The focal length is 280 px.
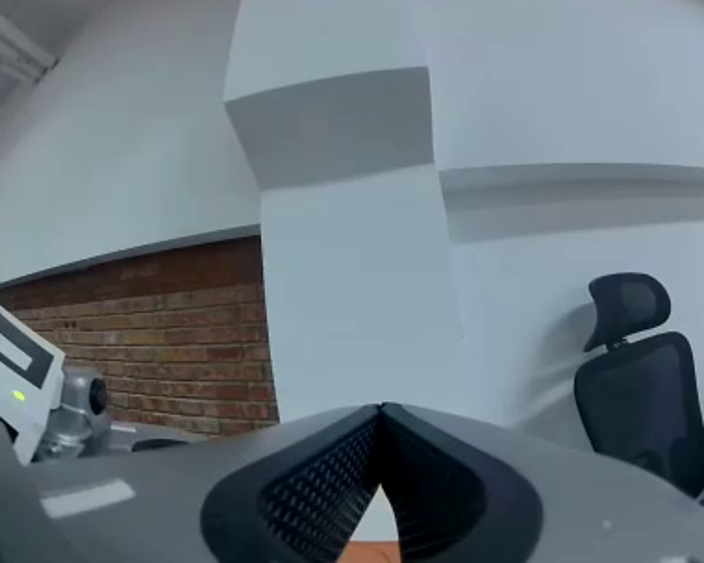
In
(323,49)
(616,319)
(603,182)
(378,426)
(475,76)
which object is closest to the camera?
(378,426)

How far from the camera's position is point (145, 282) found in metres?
0.906

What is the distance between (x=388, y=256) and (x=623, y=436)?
0.698m

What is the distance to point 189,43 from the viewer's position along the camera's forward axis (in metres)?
0.804

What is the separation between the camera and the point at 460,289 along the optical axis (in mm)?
726

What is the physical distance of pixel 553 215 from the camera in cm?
68.6

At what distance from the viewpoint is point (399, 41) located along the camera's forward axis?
1.445ft

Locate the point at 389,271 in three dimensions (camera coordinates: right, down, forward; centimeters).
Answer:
(7.8, -2.1, 57.4)

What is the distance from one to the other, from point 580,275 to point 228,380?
1.114m

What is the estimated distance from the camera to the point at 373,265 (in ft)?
1.907

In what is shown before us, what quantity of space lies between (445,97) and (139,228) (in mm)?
956

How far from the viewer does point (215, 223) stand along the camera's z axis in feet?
2.345

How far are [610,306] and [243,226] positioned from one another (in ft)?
3.127

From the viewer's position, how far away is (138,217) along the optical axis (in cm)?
77.2

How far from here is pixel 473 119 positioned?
0.585 m

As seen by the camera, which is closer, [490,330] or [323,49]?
[323,49]

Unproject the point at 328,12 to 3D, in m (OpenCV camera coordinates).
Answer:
(-0.068, -0.595, 0.474)

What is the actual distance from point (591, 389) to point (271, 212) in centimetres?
84.0

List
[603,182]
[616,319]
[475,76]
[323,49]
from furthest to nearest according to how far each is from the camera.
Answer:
1. [603,182]
2. [475,76]
3. [616,319]
4. [323,49]

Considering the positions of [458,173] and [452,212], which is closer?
[458,173]

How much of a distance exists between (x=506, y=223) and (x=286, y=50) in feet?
2.303

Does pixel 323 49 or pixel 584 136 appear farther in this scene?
pixel 584 136

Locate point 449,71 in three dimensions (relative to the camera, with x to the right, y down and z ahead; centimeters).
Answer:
(24.6, -55.9, 60.3)
